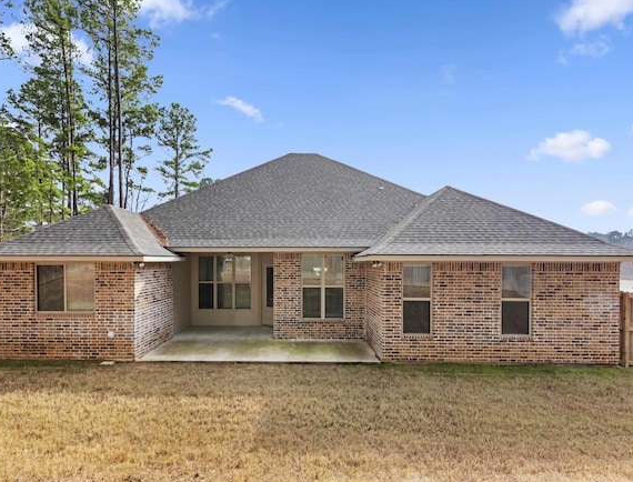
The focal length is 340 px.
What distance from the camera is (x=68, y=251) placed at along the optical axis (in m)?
7.74

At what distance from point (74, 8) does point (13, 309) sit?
1425cm

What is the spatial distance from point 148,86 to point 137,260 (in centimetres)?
1528

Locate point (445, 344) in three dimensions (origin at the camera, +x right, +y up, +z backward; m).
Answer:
(2.98, -2.41, -7.99)

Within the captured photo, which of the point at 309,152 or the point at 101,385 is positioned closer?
the point at 101,385

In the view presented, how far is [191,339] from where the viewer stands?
9700 mm

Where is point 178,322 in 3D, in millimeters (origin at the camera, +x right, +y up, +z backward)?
(-4310, -2546, -10495)

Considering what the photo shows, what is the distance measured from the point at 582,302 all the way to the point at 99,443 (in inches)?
378

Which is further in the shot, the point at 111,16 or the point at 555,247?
the point at 111,16

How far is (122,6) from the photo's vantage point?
1537cm

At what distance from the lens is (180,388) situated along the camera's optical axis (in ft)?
20.5

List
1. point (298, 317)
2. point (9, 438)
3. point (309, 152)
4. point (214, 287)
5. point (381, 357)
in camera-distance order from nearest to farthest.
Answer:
point (9, 438) → point (381, 357) → point (298, 317) → point (214, 287) → point (309, 152)

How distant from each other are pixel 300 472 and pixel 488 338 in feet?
19.4

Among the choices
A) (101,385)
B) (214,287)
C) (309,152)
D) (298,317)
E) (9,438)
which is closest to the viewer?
(9,438)

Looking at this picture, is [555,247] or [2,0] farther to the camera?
[2,0]

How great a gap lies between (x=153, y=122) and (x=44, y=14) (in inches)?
296

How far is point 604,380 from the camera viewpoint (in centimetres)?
697

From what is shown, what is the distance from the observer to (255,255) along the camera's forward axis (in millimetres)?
11499

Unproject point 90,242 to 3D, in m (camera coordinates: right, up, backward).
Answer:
(-5.47, -0.05, -8.13)

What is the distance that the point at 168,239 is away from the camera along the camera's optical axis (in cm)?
1016

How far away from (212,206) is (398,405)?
877cm

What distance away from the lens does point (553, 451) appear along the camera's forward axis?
4.28m

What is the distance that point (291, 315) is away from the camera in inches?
384
